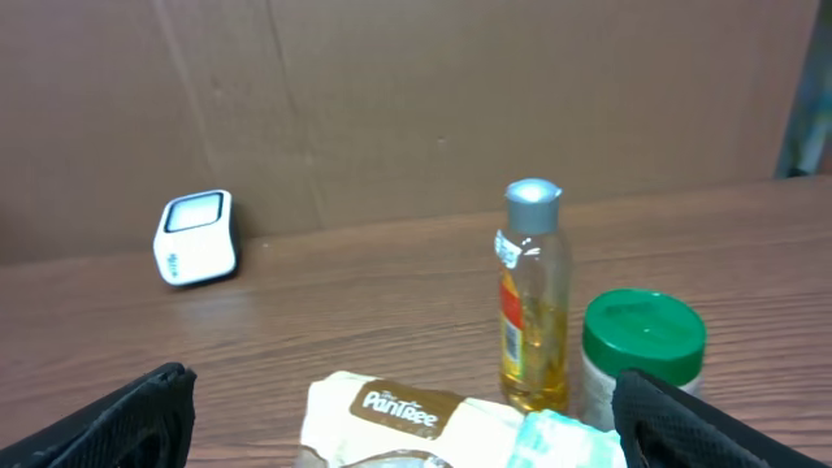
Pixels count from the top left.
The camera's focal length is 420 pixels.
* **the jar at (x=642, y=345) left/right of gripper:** Right
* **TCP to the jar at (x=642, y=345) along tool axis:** 11.6 centimetres
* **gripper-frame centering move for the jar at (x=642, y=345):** Right by 12.9 centimetres, down by 8.4 centimetres
